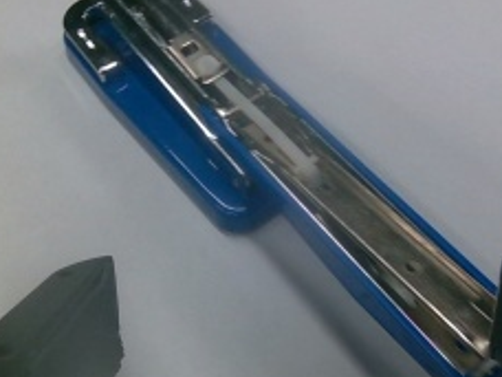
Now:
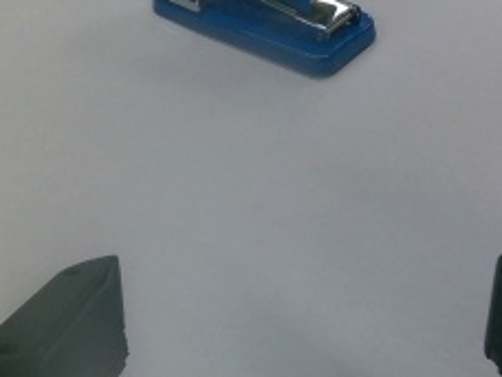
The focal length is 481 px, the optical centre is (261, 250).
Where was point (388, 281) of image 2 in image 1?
out of view
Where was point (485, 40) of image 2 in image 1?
[494, 216]
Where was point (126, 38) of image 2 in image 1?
[16, 96]
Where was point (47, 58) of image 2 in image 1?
out of view
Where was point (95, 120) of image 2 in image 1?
out of view
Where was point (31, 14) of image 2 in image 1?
out of view
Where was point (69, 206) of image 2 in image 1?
out of view
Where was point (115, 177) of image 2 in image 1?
out of view
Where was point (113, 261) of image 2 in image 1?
on the gripper
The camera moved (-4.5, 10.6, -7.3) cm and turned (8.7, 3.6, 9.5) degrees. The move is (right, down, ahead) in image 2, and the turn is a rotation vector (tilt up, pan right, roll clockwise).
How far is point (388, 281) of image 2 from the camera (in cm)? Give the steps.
In image 1: out of view, so can't triangulate
Depth: about 16.6 cm
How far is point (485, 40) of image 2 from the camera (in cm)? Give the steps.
In image 1: (494, 216)
Lens distortion: small
Corrected for the turn = (494, 216) rotated by (-8.7, -3.6, -9.5) degrees = (454, 254)
Shift in y = 254 - 40 = 214 px
Pixels from centre = 254 - 250 = 4 px
Depth = (focal length * move down - pixels from centre * move ahead) / shift = (481 * 10.6 - 4 * (-7.3)) / 214 = (5098.6 - (-29.2)) / 214 = 5127.8 / 214 = 24.0 cm
